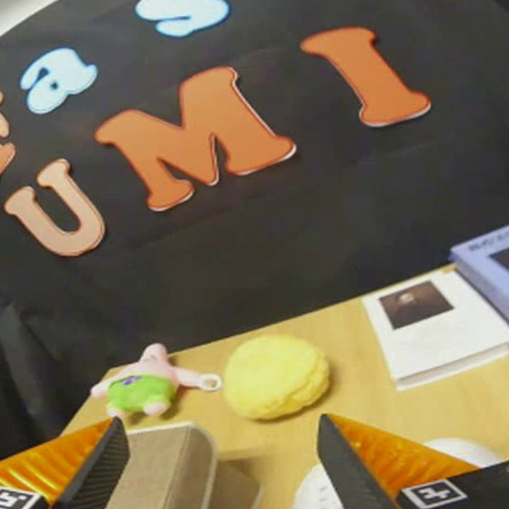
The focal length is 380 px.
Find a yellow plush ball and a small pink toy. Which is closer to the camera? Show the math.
Yellow plush ball: at (274, 377), depth ≈ 46.0 cm
Small pink toy: at (142, 389), depth ≈ 63.4 cm
Comparison: 46.0 < 63.4
Closer: yellow plush ball
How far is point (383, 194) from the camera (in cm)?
70.8
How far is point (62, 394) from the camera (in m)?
1.178
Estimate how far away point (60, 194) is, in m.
0.858
